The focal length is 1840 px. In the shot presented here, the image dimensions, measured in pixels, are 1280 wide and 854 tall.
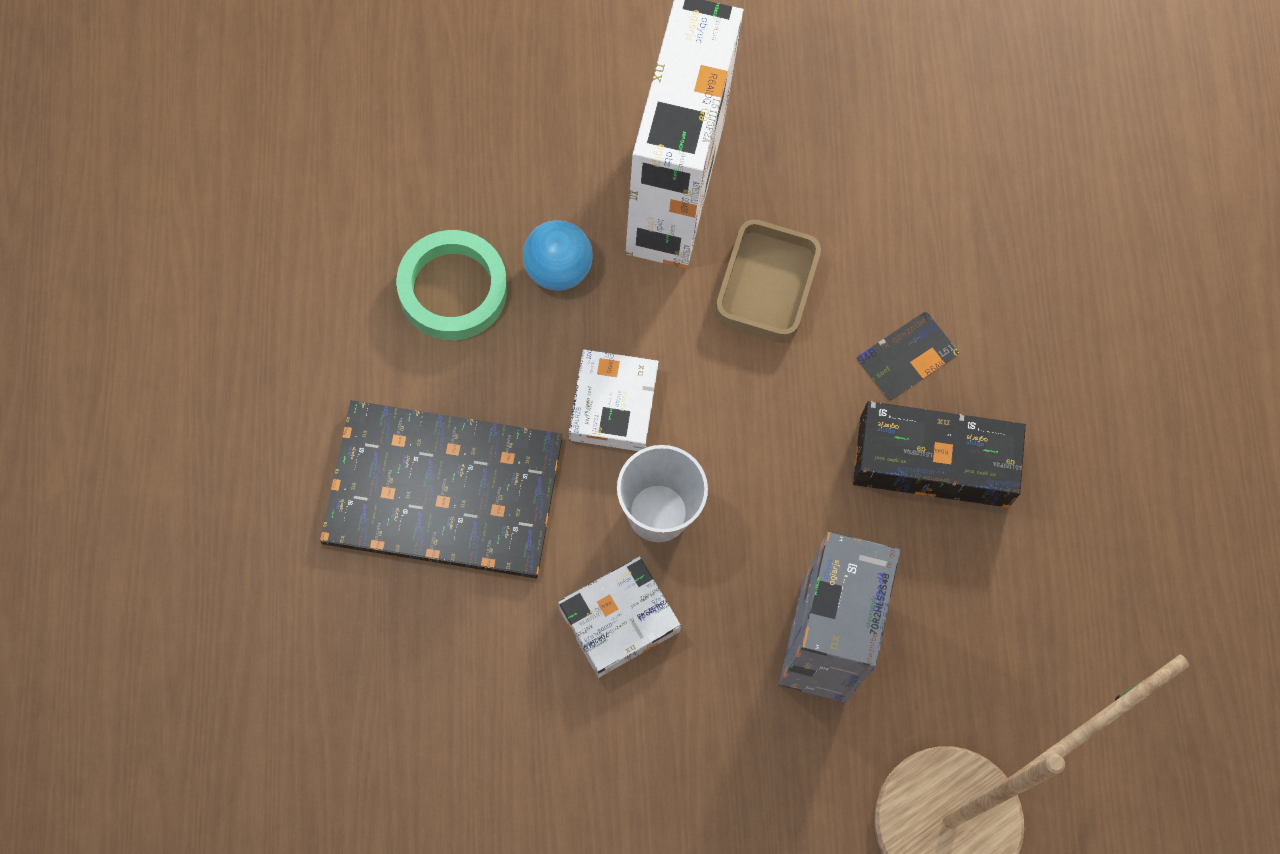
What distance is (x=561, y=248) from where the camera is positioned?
1724mm

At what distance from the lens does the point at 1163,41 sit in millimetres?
1892

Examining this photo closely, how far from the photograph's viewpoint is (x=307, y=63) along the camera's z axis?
1848mm

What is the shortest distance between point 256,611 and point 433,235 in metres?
0.395

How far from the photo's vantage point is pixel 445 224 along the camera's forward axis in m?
1.799

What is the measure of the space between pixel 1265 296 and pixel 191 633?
42.45 inches

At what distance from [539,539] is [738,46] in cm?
55.8

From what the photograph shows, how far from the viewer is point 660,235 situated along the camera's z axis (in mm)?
1734

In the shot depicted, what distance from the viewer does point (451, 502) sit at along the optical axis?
1698mm

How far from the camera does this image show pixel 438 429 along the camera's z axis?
171.9 centimetres

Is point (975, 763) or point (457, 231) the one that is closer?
point (975, 763)

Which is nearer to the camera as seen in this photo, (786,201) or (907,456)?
(907,456)

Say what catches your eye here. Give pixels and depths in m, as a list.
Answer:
- box (681, 130): 1.599 m

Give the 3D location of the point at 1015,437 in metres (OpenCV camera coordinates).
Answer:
(0.348, 0.010, 1.701)

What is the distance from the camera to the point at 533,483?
1.706 metres

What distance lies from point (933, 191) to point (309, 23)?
65.2 cm

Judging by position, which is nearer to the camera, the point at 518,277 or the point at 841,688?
the point at 841,688

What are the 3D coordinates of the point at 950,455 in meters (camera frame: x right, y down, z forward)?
(0.286, 0.026, 1.693)
